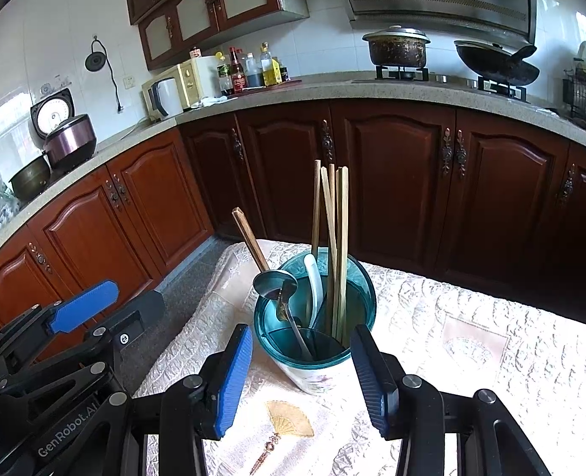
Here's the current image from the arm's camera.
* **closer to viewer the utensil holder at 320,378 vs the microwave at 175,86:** utensil holder
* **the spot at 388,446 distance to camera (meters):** 0.20
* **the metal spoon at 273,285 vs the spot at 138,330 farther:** metal spoon at 273,285
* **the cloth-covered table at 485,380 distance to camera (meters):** 0.23
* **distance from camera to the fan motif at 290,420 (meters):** 0.25
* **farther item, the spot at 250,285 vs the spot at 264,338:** spot at 250,285
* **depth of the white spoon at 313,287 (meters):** 0.27
